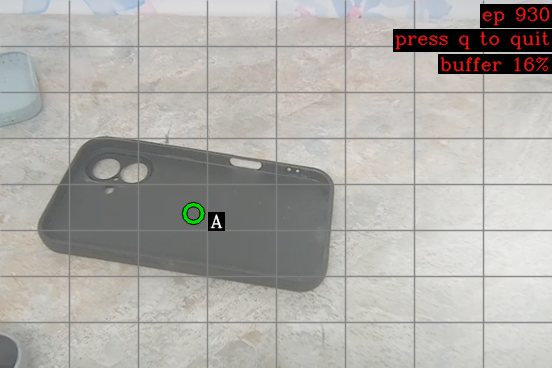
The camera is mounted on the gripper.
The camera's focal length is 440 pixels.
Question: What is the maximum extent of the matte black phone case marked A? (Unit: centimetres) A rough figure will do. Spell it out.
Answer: Sixteen centimetres

